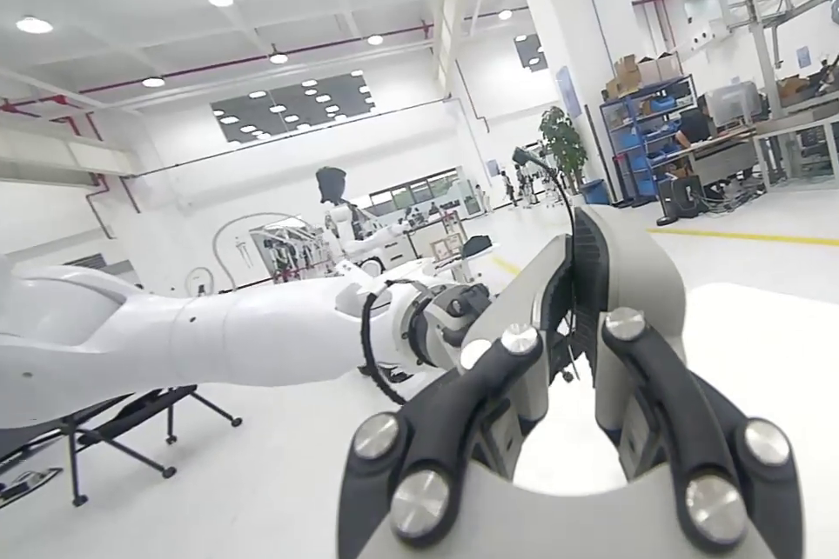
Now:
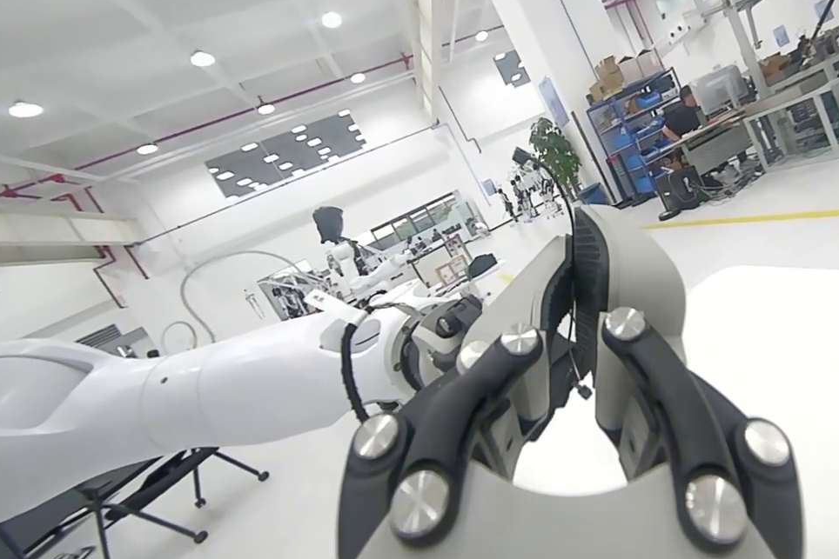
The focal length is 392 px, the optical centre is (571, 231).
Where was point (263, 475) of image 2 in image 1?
[236, 421]
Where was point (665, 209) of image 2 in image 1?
[664, 214]
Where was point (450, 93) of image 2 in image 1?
[466, 68]
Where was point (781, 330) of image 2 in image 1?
[755, 352]
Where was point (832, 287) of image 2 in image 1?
[807, 318]
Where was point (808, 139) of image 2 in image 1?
[813, 165]
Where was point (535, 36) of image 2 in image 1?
[559, 22]
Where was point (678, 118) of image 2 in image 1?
[692, 126]
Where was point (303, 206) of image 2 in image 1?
[304, 161]
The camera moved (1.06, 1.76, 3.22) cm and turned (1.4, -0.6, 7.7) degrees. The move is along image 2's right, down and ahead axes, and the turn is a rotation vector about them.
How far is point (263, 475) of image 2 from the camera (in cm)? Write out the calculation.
Match in image 1: (236, 421)
Lens distortion: small
Corrected for the turn = (236, 421) rotated by (-1.4, 0.6, -7.7) degrees = (268, 475)
Parallax in x = 268 − 263 = 5 px, too small to triangulate
Estimated depth ≈ 267.8 cm
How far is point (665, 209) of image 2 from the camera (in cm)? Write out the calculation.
Match in image 1: (664, 214)
Lens distortion: small
Corrected for the turn = (664, 214) rotated by (-1.4, 0.6, -7.7) degrees = (666, 211)
Parallax in y = 211 − 209 = 2 px, too small to triangulate
Estimated depth ≈ 437.2 cm
